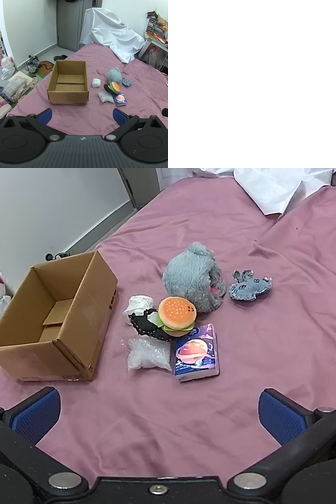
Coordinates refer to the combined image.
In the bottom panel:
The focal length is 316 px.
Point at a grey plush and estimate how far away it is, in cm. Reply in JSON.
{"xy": [194, 279], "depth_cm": 41.1}
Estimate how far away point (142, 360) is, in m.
0.407
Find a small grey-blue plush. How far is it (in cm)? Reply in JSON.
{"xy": [248, 285], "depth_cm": 42.0}
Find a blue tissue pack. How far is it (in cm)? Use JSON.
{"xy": [196, 359], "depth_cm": 36.9}
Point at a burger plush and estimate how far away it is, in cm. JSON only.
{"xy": [176, 313], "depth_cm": 39.2}
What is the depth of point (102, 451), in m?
0.347
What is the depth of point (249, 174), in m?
0.673
